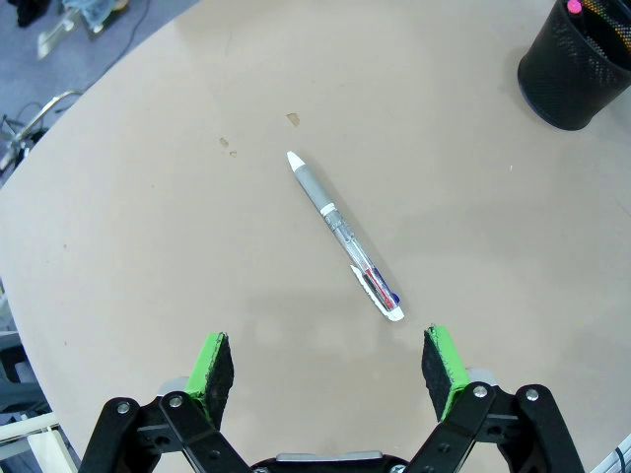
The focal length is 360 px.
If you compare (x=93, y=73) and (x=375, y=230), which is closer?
(x=375, y=230)

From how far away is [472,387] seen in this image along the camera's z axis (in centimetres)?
9.7

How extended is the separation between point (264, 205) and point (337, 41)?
0.494 feet

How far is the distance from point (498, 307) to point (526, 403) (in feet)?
0.513

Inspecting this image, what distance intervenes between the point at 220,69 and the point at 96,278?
0.697ft

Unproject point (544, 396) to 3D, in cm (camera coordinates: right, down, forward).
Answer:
(6.9, 4.7, 8.5)

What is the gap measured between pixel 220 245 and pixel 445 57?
0.767 feet

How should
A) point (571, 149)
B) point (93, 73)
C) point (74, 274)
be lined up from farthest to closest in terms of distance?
point (93, 73) → point (74, 274) → point (571, 149)

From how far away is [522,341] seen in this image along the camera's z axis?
220mm

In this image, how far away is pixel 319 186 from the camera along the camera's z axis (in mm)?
247

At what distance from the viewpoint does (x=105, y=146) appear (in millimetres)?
286

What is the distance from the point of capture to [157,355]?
25.7 cm

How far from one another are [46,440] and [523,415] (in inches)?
40.92

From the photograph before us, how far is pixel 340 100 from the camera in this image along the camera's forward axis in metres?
0.258

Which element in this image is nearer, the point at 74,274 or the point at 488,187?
the point at 488,187

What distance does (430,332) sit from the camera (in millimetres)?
136

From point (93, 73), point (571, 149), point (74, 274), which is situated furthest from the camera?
point (93, 73)

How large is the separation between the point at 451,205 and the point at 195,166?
19.6cm

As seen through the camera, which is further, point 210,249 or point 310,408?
point 210,249

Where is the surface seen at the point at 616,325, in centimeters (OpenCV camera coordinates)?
(24.3, 6.8, 20.7)

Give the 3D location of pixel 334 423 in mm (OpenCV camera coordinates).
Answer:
(14, 130, 233)

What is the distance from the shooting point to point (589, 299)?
215mm

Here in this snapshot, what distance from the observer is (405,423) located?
0.226 metres
